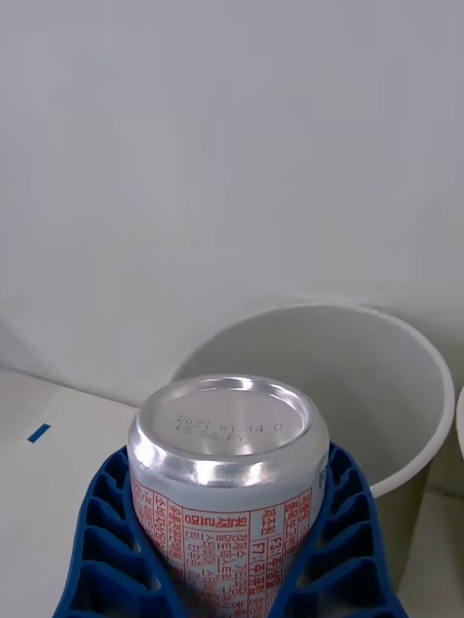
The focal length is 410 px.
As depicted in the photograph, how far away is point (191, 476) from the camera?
89mm

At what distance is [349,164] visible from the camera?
293 mm

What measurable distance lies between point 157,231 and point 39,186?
0.525 feet

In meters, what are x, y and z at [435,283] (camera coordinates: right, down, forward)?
(0.159, -0.020, 0.316)

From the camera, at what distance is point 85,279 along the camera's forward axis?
51.3 centimetres

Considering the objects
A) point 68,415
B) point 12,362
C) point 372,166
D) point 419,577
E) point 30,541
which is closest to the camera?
point 372,166

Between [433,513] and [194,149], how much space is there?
1.401 ft

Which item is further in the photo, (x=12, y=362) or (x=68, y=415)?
(x=12, y=362)

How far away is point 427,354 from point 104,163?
0.336 metres

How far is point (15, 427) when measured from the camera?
645 millimetres

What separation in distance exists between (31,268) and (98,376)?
0.197 metres

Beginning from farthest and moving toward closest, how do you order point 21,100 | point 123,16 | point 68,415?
point 68,415, point 21,100, point 123,16

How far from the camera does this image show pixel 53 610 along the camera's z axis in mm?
399

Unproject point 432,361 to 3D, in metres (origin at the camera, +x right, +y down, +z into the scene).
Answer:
(0.140, 0.037, 0.282)

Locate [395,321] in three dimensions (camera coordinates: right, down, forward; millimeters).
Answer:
(129, 10, 320)

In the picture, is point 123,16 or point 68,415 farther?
point 68,415

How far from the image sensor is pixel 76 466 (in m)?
0.554

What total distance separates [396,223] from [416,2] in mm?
132

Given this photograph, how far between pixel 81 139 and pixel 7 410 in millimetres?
513

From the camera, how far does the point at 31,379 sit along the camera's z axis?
75.3 cm

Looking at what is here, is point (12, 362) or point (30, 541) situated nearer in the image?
point (30, 541)

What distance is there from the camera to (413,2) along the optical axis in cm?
22.8

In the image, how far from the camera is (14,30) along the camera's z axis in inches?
14.13
